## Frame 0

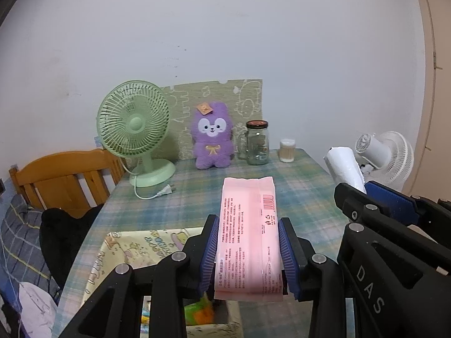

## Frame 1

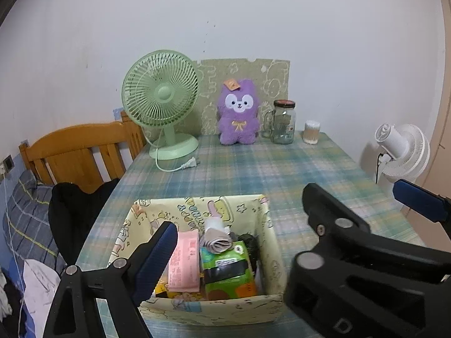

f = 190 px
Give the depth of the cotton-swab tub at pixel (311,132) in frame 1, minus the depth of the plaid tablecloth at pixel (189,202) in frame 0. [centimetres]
14.9 centimetres.
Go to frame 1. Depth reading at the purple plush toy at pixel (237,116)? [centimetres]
59.2 centimetres.
